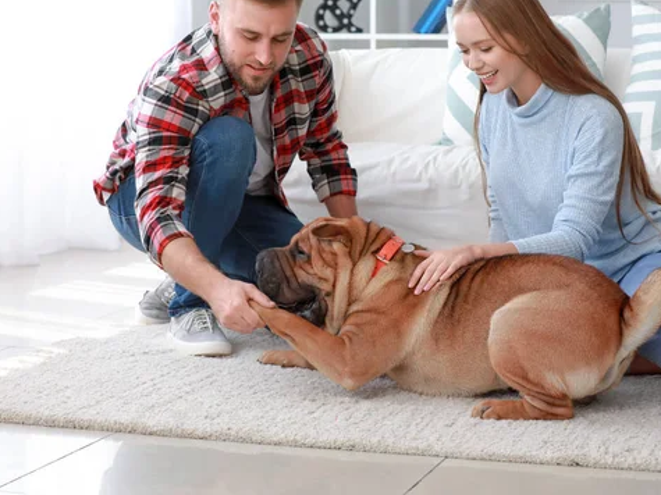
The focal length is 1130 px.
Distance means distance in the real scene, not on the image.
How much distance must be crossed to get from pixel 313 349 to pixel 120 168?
79cm

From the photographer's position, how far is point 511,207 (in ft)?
7.83

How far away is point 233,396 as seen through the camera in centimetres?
216

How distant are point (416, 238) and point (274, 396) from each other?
0.91 meters

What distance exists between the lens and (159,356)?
2487 mm

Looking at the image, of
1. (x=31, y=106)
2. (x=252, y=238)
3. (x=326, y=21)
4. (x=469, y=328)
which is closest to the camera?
(x=469, y=328)

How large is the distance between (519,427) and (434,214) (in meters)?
1.04

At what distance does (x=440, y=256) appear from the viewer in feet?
6.91

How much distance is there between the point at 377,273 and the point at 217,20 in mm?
661

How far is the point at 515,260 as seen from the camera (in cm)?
209

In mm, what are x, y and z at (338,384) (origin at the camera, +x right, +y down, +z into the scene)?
(16, 266, 2198)

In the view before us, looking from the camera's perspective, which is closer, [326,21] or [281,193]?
[281,193]

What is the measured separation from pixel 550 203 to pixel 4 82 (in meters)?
2.31

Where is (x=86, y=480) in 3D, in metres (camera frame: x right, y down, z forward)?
(-0.37, 0.36, 1.74)

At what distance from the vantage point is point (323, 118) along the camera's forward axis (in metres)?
2.73

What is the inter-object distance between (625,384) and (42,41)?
2688mm

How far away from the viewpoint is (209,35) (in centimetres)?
244

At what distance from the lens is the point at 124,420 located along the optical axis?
2.00 m

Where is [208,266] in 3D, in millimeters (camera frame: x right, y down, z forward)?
(-232, 36, 2142)

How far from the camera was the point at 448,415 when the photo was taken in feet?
6.62

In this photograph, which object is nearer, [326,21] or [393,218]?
[393,218]

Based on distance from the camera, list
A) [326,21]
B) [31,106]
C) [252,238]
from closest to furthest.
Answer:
[252,238]
[31,106]
[326,21]

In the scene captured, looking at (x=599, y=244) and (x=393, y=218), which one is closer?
(x=599, y=244)
